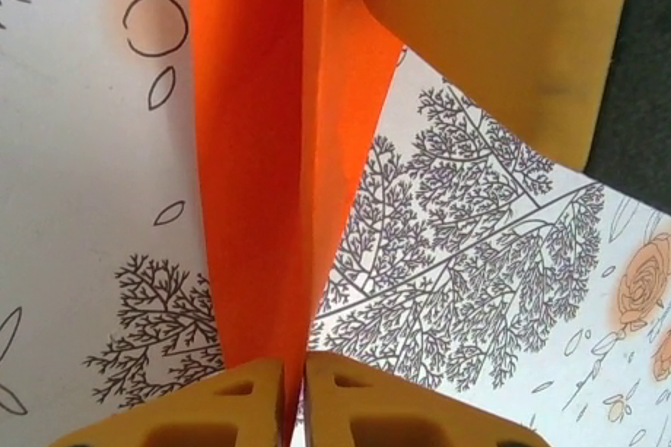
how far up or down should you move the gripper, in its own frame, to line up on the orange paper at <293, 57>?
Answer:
0.048 m up.
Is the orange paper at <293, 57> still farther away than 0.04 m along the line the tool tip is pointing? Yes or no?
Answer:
No.
